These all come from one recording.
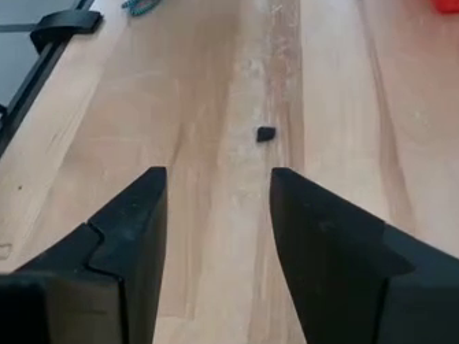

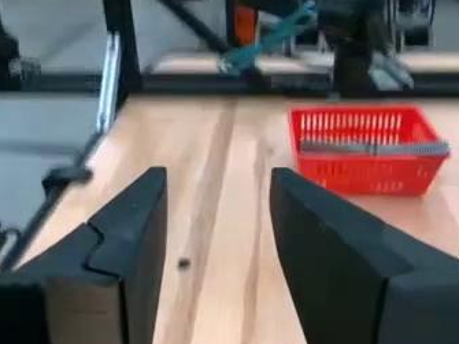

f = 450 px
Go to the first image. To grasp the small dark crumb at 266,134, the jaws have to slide right.
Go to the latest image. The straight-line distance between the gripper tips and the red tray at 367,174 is 398 mm.
